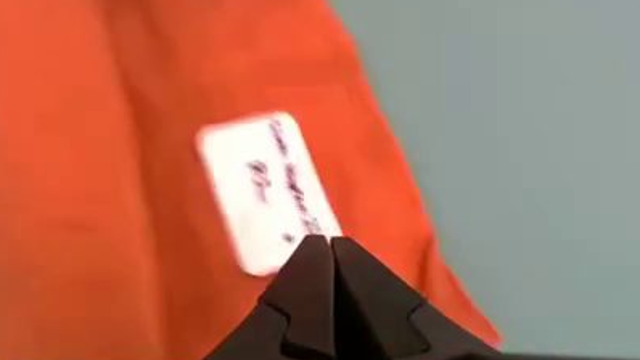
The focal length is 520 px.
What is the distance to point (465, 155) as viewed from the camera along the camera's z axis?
23.8 centimetres

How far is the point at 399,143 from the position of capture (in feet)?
0.739

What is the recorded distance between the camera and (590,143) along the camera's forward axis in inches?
10.68

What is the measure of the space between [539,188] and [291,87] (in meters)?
0.124

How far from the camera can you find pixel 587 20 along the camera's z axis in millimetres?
305

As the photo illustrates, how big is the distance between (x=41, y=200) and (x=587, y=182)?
0.240m

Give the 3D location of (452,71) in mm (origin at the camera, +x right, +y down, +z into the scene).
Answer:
(62, -51, 252)

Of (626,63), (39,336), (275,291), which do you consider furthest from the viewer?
(626,63)

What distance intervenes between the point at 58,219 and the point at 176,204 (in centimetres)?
3.9

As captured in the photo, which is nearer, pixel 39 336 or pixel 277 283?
pixel 277 283

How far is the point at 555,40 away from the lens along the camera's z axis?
11.32 inches

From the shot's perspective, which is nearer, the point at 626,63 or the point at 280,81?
the point at 280,81

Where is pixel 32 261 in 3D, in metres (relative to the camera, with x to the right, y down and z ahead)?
(-0.091, 0.026, 0.156)

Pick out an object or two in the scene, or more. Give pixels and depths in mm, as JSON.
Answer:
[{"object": "tag", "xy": [266, 193], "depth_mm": 191}]

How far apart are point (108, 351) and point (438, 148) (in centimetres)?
15.5

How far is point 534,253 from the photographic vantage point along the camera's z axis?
234 millimetres

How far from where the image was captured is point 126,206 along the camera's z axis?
17.3 centimetres

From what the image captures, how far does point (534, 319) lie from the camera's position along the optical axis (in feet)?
0.731
